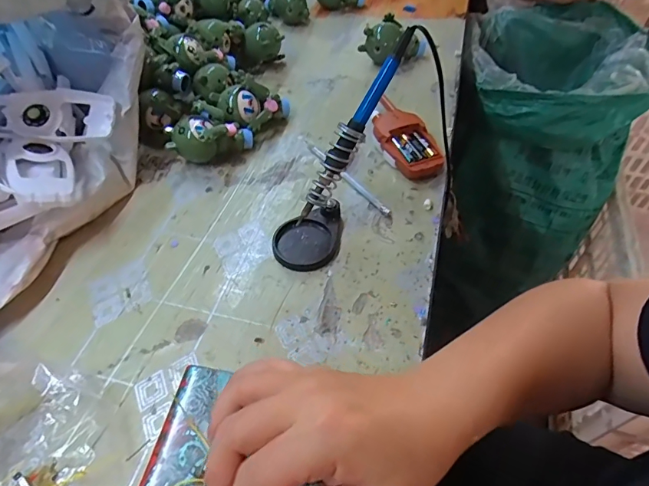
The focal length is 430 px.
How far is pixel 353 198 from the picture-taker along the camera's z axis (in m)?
0.512

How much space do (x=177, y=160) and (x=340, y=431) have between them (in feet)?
1.513

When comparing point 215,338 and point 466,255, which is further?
point 466,255

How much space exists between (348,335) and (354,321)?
1.6cm

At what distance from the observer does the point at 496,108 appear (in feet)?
2.409

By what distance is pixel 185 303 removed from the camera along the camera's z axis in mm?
425

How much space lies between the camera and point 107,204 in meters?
0.489

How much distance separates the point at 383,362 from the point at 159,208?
0.310 m

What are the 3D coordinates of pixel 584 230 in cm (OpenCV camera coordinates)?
(51.1, -2.5, 85.2)

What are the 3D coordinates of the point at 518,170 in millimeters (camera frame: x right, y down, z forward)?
(366, -136, 814)

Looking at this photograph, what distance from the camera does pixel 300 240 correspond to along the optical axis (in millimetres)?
469

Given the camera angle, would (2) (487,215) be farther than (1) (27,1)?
Yes

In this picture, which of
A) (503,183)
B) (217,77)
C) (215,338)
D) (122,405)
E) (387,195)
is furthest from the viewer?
(503,183)

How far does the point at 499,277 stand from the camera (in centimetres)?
90.7

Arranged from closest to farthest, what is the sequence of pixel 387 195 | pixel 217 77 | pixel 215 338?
pixel 215 338, pixel 387 195, pixel 217 77

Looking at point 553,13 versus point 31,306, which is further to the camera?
point 553,13

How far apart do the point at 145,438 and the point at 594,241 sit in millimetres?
955

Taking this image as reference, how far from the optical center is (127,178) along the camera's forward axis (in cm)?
51.8

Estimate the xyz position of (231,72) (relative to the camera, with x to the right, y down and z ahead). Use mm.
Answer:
(-132, -242, 613)

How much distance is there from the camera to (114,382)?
1.229ft

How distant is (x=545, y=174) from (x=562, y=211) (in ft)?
0.274

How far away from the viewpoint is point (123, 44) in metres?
0.478

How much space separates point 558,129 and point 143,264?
2.191 ft
